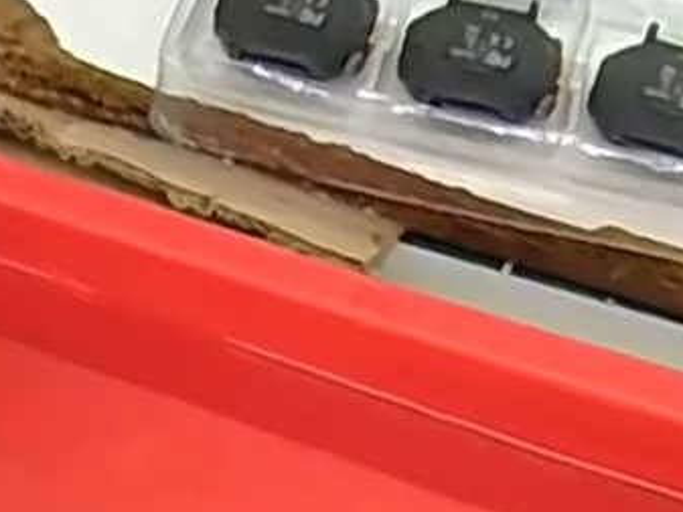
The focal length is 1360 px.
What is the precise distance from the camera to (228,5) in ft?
1.372

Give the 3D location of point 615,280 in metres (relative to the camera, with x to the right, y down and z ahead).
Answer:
(0.079, 0.007, 0.395)

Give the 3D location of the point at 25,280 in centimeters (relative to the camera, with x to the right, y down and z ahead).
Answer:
(-7.6, 0.6, 32.9)

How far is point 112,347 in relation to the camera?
0.330 meters

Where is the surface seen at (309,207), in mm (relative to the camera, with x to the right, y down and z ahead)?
(-10, -14, 403)

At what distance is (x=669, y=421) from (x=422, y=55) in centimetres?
15.7

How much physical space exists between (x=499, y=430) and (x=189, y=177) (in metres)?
0.135

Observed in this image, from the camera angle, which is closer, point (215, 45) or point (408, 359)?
point (408, 359)

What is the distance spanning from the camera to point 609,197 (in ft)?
1.268

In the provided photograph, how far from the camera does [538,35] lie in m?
0.419

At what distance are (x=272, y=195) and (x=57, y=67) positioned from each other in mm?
80

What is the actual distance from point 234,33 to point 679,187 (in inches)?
5.47

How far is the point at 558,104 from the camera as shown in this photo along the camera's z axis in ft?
1.314

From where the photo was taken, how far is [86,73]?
419 mm

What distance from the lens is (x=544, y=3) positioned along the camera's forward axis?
42.8cm

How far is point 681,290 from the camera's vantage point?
1.273 ft

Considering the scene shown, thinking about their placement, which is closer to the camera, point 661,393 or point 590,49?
point 661,393

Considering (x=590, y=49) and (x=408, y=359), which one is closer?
(x=408, y=359)

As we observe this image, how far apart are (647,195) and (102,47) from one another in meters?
0.174

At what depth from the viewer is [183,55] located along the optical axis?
1.294 feet
